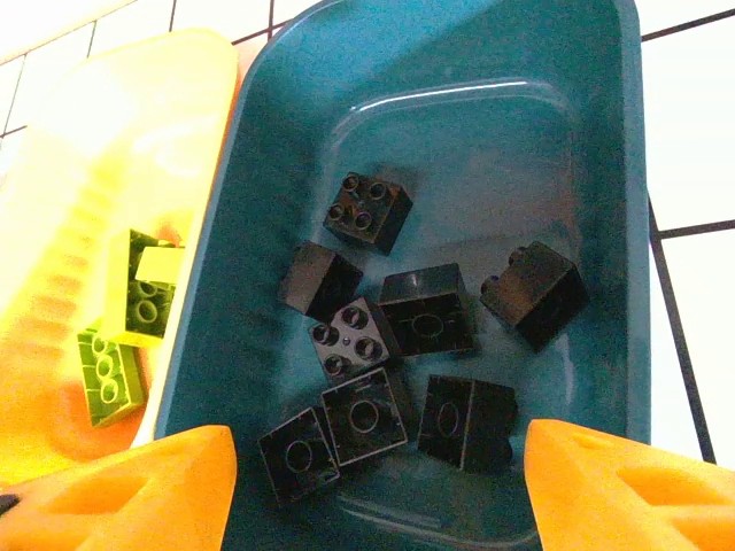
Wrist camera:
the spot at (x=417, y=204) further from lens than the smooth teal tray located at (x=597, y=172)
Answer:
yes
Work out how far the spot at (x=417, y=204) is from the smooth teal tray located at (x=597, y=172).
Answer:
83 mm
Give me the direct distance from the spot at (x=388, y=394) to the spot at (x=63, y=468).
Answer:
184 mm
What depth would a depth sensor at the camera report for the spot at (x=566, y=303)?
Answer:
174 mm
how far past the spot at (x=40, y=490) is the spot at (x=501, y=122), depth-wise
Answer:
159 mm
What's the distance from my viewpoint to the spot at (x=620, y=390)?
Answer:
127 mm
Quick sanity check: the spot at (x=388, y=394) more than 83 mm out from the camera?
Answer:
yes
